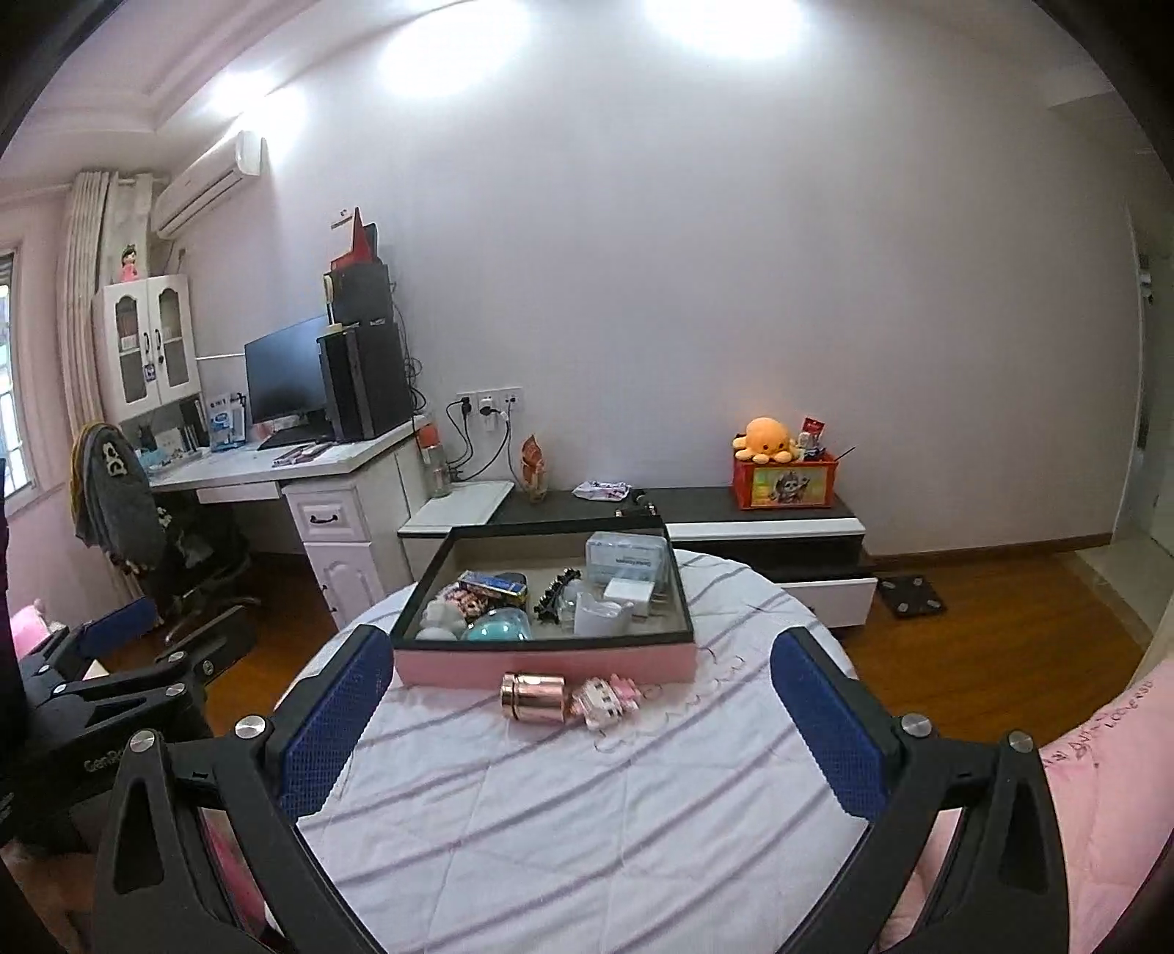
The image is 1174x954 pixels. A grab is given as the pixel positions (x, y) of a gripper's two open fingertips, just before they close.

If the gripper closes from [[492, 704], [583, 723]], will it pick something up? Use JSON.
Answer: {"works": true}

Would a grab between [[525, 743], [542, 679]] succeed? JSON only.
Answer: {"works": false, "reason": "blocked"}

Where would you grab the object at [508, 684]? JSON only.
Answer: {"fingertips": [[492, 701], [586, 716]]}

